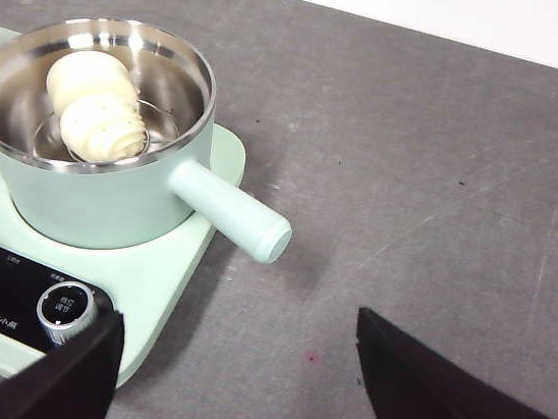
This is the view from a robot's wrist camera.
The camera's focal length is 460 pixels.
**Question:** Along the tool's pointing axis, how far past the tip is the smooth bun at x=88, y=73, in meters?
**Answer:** Around 0.244 m to go.

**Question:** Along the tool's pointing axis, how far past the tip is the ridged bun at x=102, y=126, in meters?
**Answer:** Around 0.202 m to go.

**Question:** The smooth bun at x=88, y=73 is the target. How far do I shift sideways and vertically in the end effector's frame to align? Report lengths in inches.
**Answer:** Shift 4.4 in to the left and 1.8 in up.

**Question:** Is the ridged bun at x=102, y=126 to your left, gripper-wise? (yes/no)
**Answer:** yes

